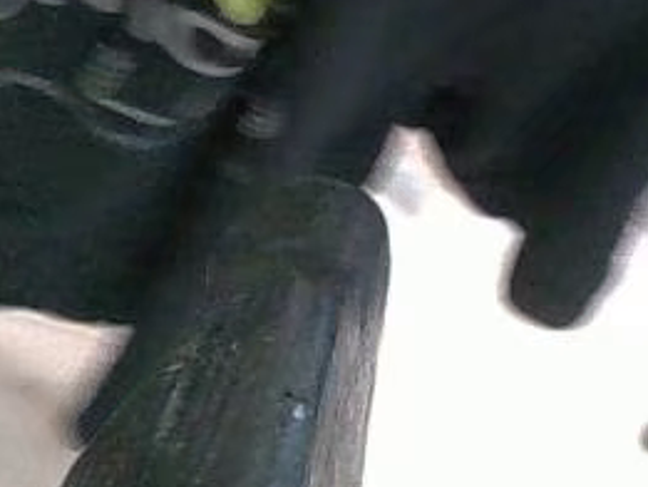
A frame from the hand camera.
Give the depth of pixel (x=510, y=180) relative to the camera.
15.0 inches
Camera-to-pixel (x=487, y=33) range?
12.7 inches
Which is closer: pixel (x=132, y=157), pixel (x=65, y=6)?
Pixel (x=65, y=6)
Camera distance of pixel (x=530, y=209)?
15.1 inches
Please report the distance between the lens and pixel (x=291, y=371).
2.7 inches
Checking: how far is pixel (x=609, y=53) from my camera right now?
12.3 inches
